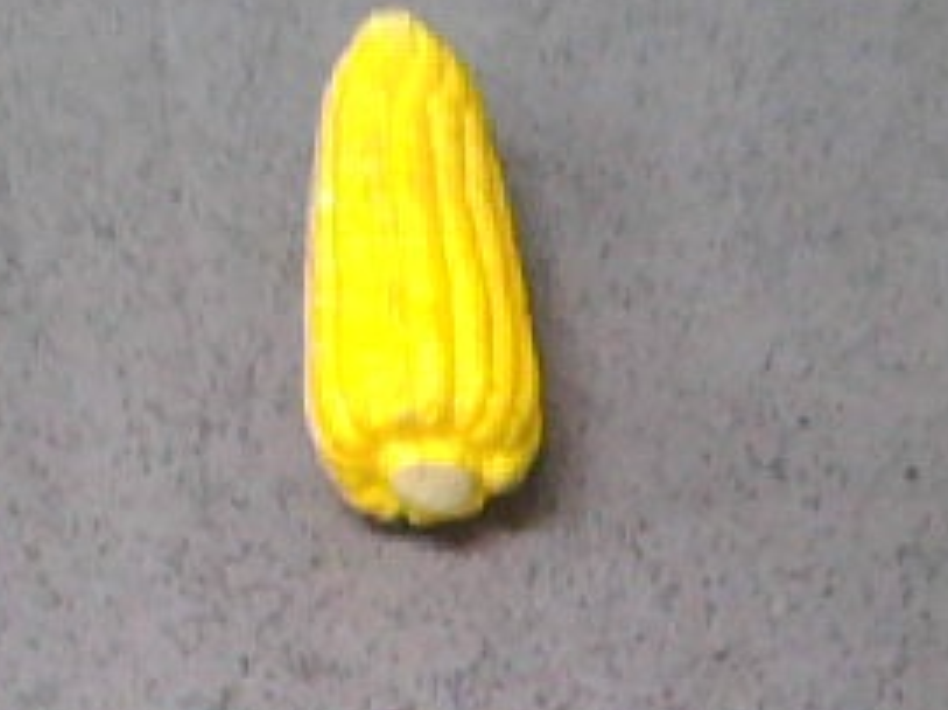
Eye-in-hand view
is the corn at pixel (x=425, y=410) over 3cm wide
Yes.

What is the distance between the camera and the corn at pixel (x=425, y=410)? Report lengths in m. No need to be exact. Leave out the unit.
0.35

